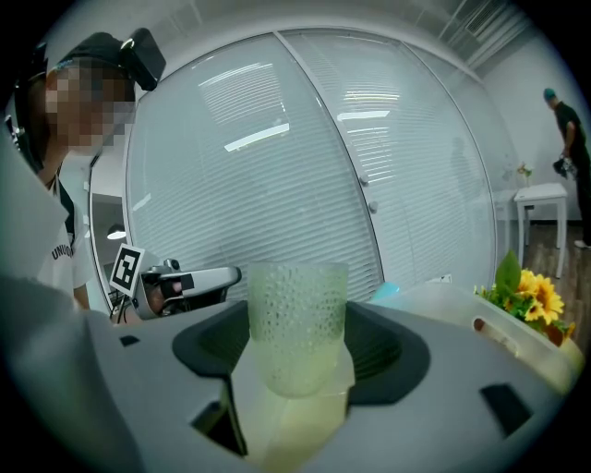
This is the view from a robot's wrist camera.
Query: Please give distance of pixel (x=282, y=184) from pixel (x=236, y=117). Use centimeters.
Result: roughly 34.5 cm
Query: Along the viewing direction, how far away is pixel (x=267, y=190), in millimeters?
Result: roughly 450 mm
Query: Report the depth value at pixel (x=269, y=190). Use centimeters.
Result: roughly 45.1 cm
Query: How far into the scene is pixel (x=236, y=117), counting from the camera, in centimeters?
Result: roughly 42.4 cm
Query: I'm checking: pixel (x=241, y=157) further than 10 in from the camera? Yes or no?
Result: yes
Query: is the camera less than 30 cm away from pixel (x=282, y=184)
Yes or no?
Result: no
